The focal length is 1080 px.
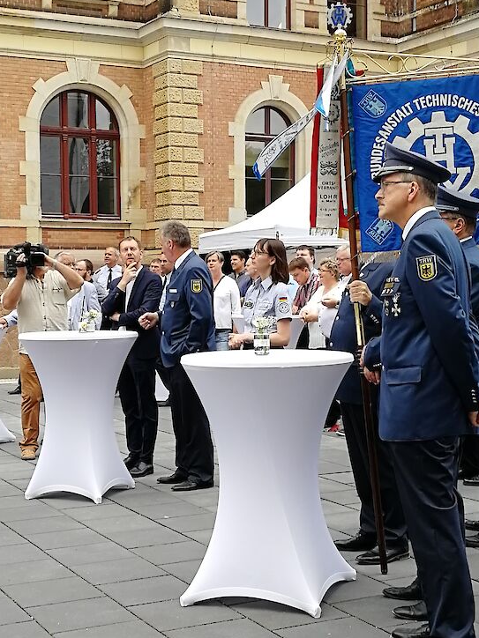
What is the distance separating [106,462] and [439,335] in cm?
415

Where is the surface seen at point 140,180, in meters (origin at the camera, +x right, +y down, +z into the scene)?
(-1.92, -2.69, 20.89)

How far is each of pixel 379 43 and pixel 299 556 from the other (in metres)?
19.2

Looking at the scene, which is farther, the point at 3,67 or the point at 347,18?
the point at 3,67

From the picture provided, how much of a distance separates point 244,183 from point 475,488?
1373 cm

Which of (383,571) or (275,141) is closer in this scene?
(383,571)

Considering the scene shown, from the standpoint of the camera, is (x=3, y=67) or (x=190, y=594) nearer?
(x=190, y=594)

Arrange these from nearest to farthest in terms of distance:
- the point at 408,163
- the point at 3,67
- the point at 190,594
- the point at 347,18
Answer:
the point at 408,163 < the point at 190,594 < the point at 347,18 < the point at 3,67

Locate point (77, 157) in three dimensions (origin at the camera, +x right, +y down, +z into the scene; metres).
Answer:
(-3.08, -3.08, 20.45)

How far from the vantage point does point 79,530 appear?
678 cm

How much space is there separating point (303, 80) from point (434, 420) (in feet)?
59.4

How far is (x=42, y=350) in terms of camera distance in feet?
24.8

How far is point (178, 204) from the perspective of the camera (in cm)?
2018

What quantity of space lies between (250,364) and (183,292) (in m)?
2.98

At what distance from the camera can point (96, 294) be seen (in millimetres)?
14179

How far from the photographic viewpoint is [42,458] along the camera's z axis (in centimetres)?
776

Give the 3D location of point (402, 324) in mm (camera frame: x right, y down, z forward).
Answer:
(650, 23, 4310)

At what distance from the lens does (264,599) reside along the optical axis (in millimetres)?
5190

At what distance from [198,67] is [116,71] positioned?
1594mm

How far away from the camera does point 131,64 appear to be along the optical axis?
20.8m

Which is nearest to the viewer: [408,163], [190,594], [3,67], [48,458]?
[408,163]

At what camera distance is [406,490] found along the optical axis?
4234 millimetres

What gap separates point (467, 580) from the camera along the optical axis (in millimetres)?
4175
